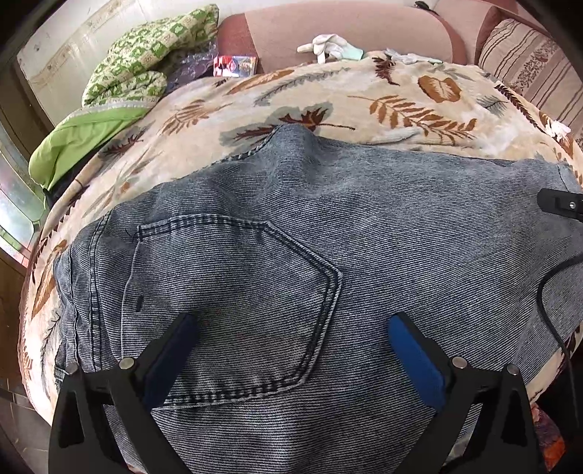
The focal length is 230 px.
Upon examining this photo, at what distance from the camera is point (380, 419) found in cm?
7.2

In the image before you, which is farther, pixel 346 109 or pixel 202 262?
pixel 346 109

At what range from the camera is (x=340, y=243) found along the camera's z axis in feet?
0.407

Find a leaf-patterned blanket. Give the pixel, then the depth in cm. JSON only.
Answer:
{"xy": [328, 96], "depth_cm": 28.3}

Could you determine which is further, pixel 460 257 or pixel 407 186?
pixel 407 186

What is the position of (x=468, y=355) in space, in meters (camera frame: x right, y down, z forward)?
(0.095, 0.061, 0.079)

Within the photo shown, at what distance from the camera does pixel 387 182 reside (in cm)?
14.0

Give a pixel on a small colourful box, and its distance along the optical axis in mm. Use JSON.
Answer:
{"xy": [236, 65], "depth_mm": 444}

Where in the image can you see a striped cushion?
(530, 71)

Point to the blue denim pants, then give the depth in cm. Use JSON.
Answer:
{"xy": [383, 224], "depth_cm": 12.5}

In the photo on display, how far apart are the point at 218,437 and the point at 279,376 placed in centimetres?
4.5

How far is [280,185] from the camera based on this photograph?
14.5 cm

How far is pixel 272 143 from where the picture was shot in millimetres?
165

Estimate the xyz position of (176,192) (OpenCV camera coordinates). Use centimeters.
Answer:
(-8.0, -3.2, 14.0)

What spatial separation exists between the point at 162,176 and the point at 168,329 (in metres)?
0.216

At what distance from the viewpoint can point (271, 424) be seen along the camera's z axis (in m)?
0.074

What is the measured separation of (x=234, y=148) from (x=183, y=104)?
294 millimetres

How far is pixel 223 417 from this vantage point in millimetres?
76

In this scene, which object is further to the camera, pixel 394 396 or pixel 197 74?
pixel 197 74

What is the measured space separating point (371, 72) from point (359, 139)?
0.908ft

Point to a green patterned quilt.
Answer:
(145,60)

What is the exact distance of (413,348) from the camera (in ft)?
0.241
